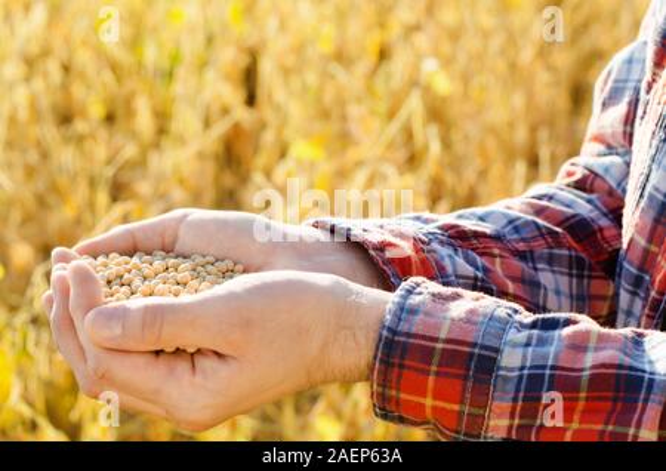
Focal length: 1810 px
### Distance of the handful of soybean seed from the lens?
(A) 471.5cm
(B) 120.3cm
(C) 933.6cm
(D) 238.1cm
(B)

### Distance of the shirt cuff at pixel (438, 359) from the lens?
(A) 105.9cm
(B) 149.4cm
(A)

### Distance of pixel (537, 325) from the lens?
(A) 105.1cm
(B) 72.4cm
(A)

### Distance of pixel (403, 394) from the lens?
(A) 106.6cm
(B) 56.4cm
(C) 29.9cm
(A)

